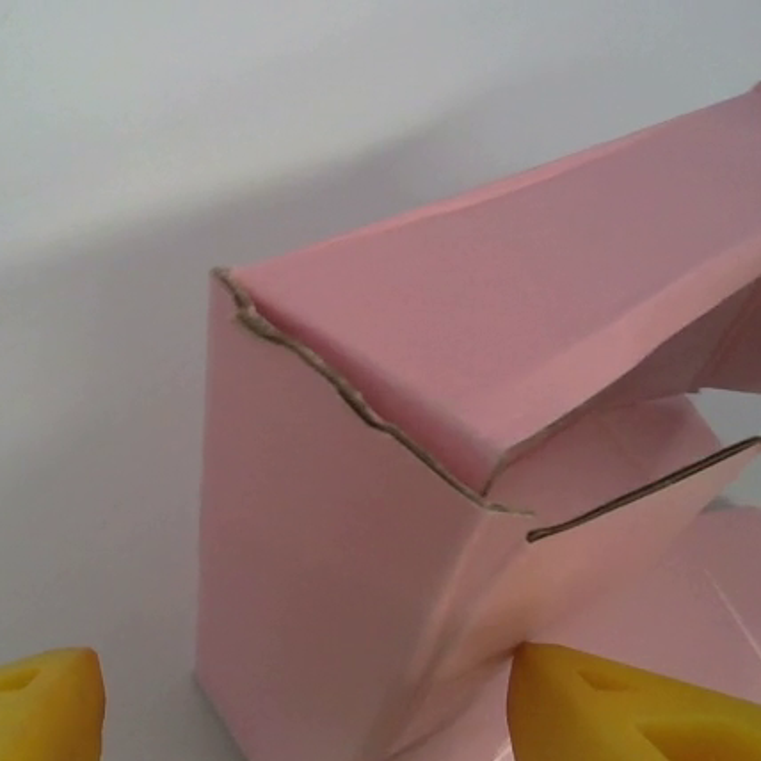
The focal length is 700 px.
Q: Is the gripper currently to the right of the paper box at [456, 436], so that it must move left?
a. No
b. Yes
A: a
